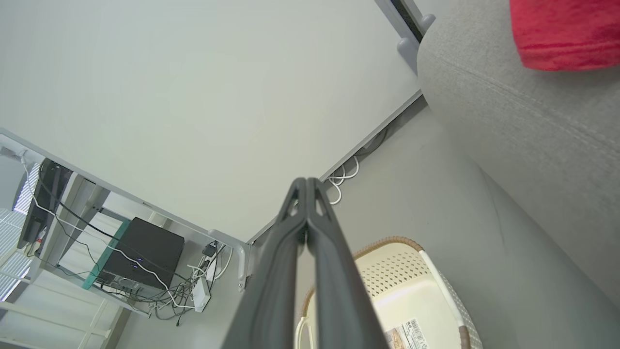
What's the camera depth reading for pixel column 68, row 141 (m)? 0.697
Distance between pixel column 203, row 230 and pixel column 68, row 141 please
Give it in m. 0.531
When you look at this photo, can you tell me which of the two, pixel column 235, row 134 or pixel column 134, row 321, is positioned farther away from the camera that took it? pixel column 134, row 321
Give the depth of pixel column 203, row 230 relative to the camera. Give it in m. 0.976
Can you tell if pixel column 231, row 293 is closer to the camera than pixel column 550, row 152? No
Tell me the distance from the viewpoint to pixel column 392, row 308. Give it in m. 0.510
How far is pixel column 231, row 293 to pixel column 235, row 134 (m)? 0.763
